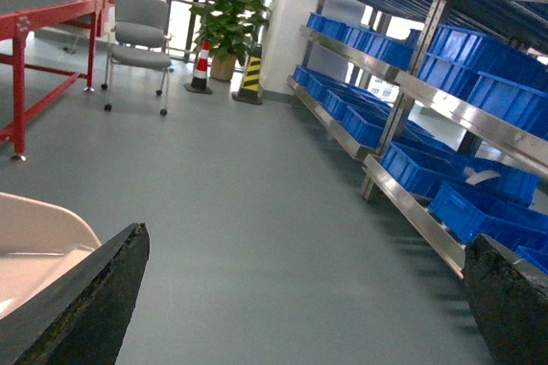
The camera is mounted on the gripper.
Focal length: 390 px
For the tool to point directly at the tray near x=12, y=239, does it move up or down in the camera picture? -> Down
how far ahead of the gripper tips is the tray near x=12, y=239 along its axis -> Around 117mm
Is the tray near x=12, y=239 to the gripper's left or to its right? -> Left
